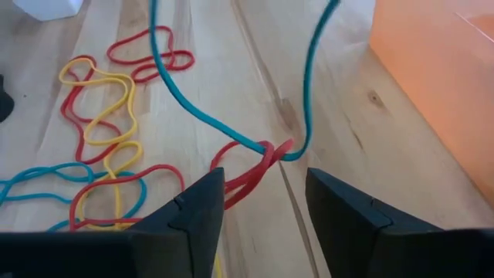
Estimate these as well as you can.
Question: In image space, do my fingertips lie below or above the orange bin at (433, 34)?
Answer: below

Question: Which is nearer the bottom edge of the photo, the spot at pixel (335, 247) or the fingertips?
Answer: the spot at pixel (335, 247)

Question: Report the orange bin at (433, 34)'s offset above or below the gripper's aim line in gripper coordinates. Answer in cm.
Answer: 6.1 up

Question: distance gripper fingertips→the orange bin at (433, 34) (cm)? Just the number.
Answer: 13.3

